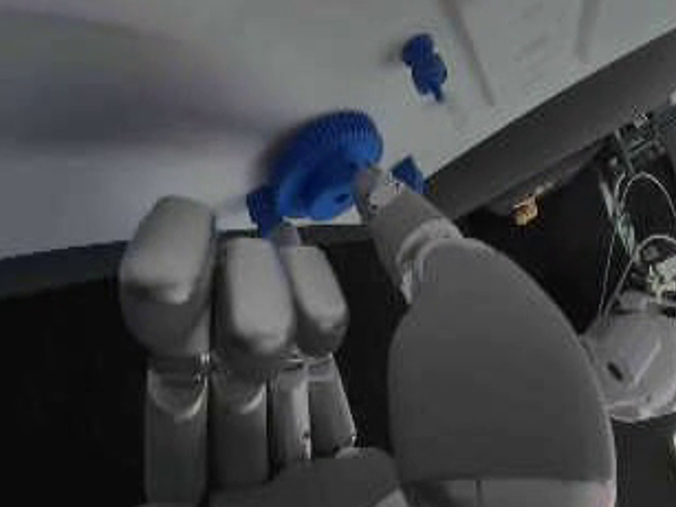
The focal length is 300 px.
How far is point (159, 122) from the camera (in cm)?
7.8
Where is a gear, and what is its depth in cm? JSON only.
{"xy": [322, 166], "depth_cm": 13.1}
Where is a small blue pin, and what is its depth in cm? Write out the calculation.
Location: (421, 65)
Edge pixels: (412, 39), (442, 100)
Size in the image = √((442 - 412)² + (100 - 39)²) = 68 px
Physical size ≈ 2.2 cm
Depth = focal length · physical size / size in the image = 300 · 2.2 / 68 = 9.7 cm
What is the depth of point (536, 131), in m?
0.276
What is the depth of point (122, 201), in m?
0.101
